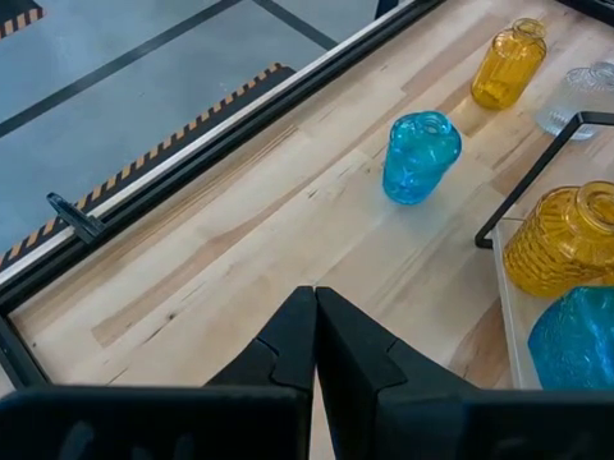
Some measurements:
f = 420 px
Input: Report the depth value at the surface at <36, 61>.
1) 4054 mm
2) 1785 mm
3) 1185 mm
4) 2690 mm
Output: 2
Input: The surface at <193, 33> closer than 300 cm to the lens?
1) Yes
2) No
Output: 1
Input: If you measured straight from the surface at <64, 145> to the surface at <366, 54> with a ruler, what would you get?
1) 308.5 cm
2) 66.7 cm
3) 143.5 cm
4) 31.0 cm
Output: 3
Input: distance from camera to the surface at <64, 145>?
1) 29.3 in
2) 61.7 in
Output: 2
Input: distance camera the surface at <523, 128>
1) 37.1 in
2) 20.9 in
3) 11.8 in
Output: 2
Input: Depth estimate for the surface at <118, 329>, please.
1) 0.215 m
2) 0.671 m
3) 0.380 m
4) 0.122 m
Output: 3
